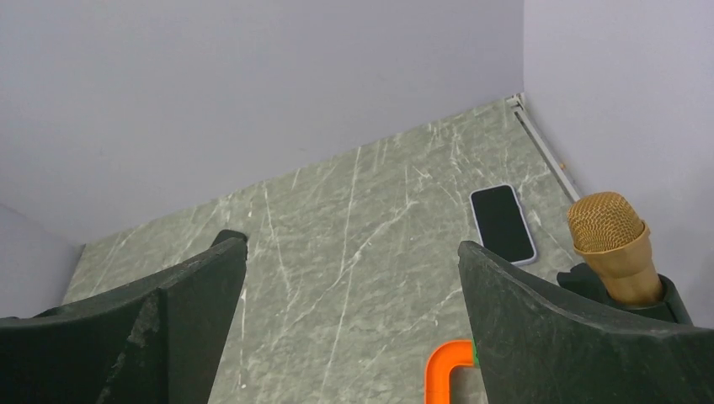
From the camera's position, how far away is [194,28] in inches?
23.55

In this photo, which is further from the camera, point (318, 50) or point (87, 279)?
point (87, 279)

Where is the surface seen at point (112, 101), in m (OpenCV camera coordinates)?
(-0.473, -0.186, 0.680)

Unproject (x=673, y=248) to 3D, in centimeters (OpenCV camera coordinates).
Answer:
(36.1, 5.6, 42.1)

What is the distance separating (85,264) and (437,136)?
3.000 ft

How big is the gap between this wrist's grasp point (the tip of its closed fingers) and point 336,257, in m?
0.535

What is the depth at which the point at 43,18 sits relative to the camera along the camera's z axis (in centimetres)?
56.4

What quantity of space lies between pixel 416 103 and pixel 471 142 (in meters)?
0.139

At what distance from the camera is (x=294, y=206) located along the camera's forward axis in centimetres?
78.5

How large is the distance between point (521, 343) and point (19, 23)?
31.90 inches

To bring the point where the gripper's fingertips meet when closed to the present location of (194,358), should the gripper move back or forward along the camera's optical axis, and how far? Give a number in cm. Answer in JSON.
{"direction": "back", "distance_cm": 4.3}

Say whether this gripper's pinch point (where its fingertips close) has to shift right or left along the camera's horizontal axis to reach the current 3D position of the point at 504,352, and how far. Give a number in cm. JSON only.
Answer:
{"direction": "right", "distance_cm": 4.4}

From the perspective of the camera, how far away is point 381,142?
0.809m

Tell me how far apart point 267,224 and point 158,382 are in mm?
710

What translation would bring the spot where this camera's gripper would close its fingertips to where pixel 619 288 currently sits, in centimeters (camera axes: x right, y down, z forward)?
(19.4, 4.6, 11.7)

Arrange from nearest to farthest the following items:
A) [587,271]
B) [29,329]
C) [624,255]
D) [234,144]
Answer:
[29,329], [624,255], [587,271], [234,144]

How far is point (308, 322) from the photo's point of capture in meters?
0.618

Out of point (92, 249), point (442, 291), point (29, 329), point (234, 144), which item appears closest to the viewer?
point (29, 329)

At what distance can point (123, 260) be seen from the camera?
86.9cm

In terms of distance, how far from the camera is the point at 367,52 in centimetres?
66.3

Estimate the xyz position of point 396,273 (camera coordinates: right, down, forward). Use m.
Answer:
(0.055, 0.123, 0.618)

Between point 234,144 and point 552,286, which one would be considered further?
point 234,144

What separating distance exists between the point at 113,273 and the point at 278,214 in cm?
43.6

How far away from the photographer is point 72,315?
7.0 centimetres

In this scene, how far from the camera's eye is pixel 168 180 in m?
0.842

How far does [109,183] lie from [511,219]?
86.2cm
